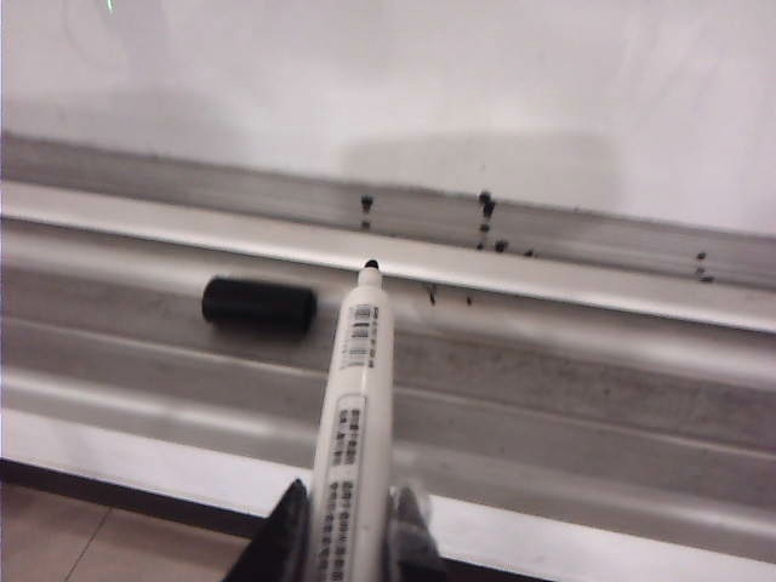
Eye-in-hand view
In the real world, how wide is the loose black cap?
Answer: 1.4cm
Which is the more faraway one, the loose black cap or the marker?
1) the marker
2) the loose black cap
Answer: 2
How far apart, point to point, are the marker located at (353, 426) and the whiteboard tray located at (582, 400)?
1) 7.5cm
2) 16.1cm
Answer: 1
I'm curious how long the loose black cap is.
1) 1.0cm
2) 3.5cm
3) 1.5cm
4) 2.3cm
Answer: 2
